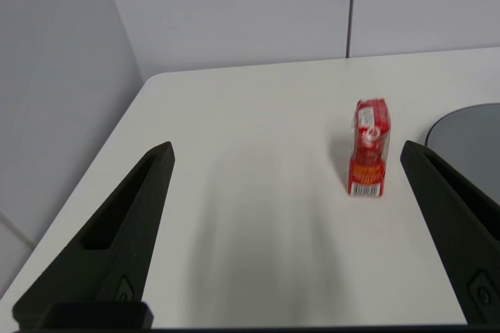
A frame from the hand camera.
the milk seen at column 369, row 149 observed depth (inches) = 10.6
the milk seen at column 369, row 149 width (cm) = 3.1
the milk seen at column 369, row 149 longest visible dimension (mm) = 96
